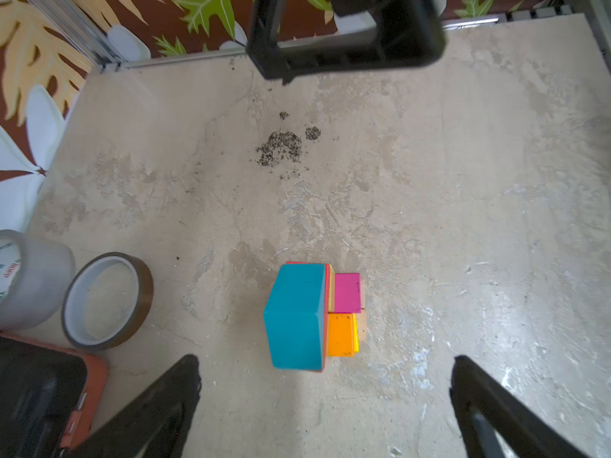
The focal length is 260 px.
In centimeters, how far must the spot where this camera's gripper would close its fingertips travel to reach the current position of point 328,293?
7.8

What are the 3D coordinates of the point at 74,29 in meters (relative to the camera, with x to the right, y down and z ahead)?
(-0.362, -0.295, 0.432)

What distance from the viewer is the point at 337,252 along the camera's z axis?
0.260 meters

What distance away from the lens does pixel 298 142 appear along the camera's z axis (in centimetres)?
31.1

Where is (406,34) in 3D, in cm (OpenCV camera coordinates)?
(2.9, -5.2, 7.1)

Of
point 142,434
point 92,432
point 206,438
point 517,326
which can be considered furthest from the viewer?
point 92,432

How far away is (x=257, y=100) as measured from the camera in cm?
34.6

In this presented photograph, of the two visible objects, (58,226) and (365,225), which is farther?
(58,226)

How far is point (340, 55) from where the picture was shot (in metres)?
0.090

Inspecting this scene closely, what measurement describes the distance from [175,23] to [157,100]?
0.149 meters

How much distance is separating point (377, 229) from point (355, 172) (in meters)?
0.066

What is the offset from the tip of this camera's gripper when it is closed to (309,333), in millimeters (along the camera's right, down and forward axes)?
(-4, 3, 47)

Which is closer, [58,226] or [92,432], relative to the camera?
[92,432]

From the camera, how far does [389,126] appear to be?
0.956ft

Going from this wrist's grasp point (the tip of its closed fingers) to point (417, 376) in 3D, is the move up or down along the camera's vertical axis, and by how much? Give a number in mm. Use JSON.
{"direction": "down", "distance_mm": 67}

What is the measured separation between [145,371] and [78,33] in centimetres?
50.0

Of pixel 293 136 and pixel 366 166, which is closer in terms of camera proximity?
pixel 366 166

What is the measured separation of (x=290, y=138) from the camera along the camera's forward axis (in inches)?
12.42

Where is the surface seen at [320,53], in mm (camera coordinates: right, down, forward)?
(6, -61, 95)

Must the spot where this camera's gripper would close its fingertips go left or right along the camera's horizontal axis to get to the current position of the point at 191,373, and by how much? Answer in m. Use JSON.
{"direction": "left", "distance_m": 0.046}

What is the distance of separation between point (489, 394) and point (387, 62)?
3.89 inches

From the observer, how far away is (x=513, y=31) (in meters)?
0.297

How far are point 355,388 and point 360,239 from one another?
0.412 feet

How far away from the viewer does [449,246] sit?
237 millimetres

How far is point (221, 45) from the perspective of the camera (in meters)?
0.464

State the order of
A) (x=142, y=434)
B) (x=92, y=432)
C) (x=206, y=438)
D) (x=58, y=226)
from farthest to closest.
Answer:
1. (x=58, y=226)
2. (x=92, y=432)
3. (x=206, y=438)
4. (x=142, y=434)

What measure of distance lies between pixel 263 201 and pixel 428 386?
23.1 cm
